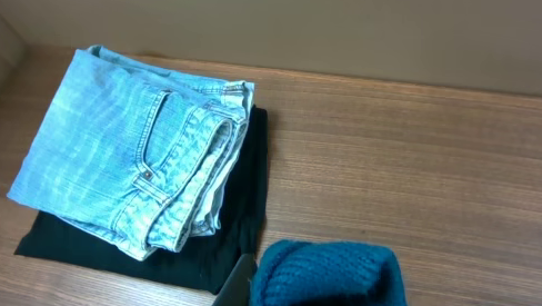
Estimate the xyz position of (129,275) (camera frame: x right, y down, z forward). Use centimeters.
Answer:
(-16.4, 14.1, 41.7)

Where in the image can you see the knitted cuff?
(323, 276)

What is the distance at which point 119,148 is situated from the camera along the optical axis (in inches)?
16.75

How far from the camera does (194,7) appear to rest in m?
0.48

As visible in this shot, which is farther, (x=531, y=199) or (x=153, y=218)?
(x=531, y=199)

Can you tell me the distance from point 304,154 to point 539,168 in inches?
11.26

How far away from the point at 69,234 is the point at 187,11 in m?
0.32

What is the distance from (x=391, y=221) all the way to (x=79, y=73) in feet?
1.42

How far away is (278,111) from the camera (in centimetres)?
52.0

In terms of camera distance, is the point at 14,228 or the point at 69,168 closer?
the point at 69,168

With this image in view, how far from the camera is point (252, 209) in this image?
1.436 feet

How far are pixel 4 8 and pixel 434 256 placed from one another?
730 millimetres

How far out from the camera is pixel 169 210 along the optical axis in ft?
1.25

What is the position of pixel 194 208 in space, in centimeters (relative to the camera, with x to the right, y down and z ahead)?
(-8.1, 5.9, 38.5)

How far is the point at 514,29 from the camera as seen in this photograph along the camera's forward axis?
1.307ft

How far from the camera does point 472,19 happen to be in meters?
0.40

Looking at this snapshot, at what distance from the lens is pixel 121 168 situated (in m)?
0.41

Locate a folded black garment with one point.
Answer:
[234,234]

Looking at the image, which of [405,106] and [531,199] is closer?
[531,199]
